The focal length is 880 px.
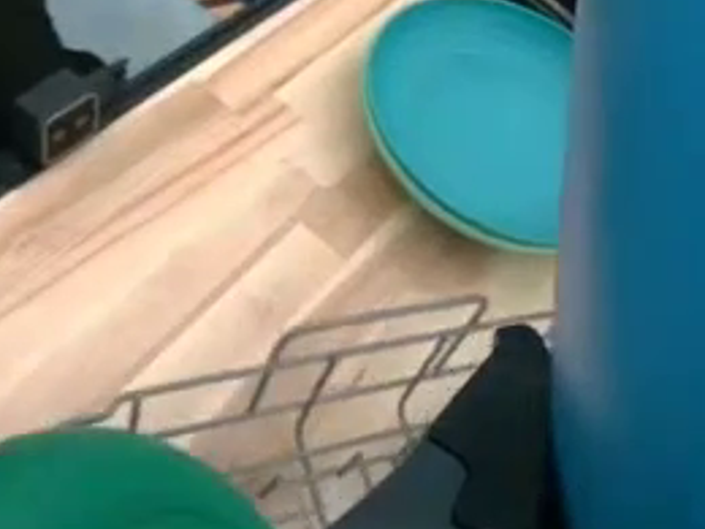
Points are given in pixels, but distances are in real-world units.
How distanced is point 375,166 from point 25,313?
0.884ft

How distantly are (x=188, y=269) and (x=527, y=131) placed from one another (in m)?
0.303

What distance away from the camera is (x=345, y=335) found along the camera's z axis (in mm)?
609

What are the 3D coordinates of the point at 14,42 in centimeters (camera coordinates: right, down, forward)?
(-20.9, -14.0, 57.4)

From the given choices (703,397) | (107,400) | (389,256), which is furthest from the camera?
(389,256)

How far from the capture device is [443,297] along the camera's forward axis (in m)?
0.647

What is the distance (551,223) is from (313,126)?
0.660 ft

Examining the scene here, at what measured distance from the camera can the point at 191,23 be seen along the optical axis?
1.693 meters

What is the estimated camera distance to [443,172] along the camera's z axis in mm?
670

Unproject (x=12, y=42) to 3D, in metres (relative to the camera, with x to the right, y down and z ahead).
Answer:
(-0.210, -0.140, 0.573)

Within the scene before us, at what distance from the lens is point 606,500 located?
0.200 ft

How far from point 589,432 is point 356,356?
21.44 inches

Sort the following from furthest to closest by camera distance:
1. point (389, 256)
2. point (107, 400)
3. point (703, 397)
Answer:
point (389, 256)
point (107, 400)
point (703, 397)

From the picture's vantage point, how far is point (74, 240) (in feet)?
1.913

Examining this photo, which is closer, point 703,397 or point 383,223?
point 703,397

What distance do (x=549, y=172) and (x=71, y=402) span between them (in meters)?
0.394

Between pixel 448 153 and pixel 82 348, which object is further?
pixel 448 153

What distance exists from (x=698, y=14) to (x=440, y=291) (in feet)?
1.954

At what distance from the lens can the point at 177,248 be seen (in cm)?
60.2

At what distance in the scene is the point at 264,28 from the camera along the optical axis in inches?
28.20

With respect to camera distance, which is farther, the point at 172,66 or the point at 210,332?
the point at 172,66

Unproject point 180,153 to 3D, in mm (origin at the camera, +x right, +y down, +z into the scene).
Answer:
(-119, -79, 637)

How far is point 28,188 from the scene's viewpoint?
0.590 metres
